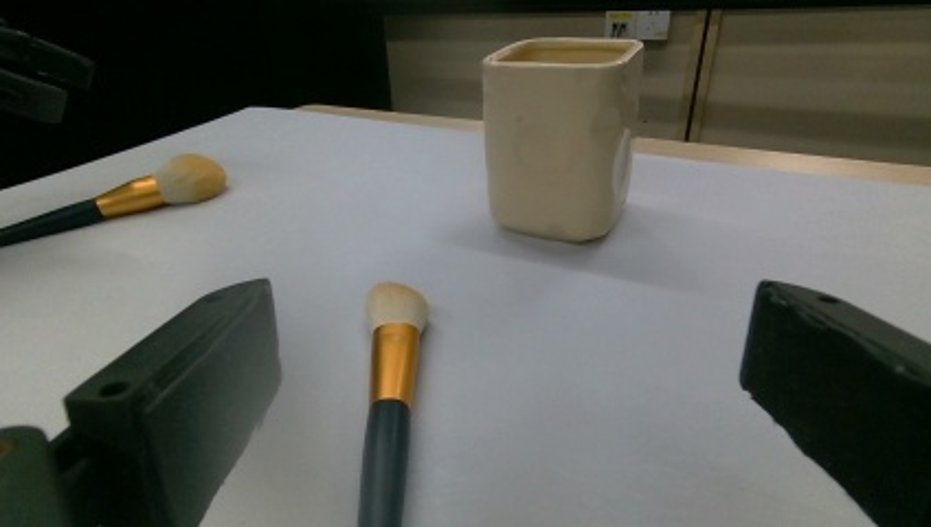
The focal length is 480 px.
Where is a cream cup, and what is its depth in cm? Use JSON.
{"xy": [563, 135], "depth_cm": 26.2}
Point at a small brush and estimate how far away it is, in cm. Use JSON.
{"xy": [391, 385], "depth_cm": 19.7}
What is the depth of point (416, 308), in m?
0.234
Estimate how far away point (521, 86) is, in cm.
25.9
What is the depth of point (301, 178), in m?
0.433
